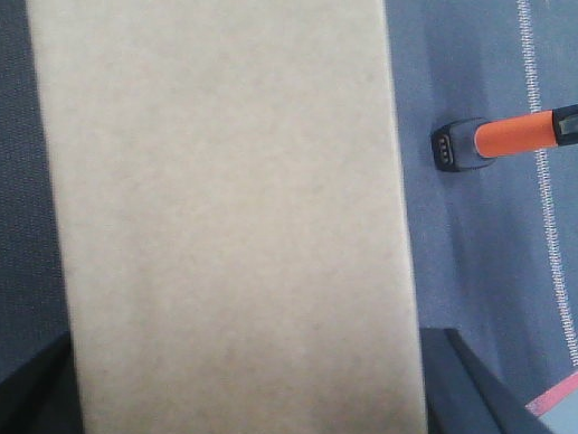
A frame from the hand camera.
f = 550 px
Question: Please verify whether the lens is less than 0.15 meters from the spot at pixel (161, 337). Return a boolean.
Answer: True

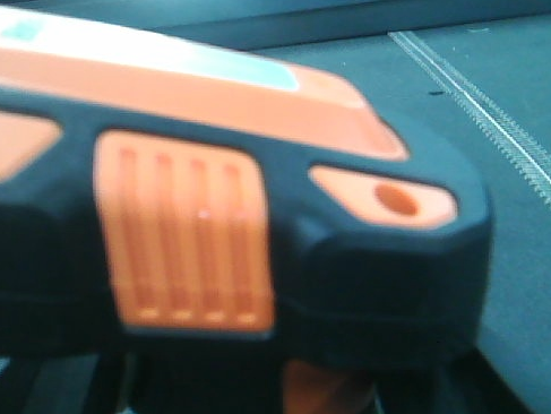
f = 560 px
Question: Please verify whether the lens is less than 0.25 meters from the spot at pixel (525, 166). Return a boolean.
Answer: False

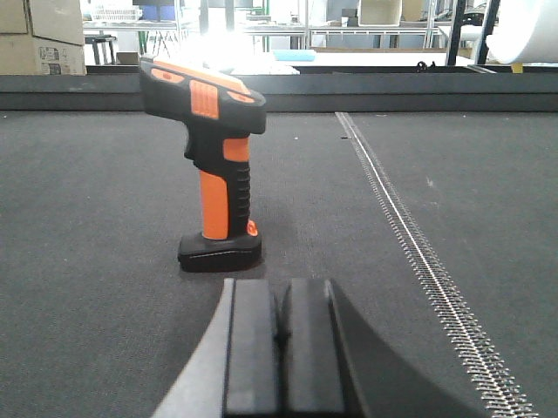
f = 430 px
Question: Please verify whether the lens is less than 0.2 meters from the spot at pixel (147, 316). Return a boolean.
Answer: False

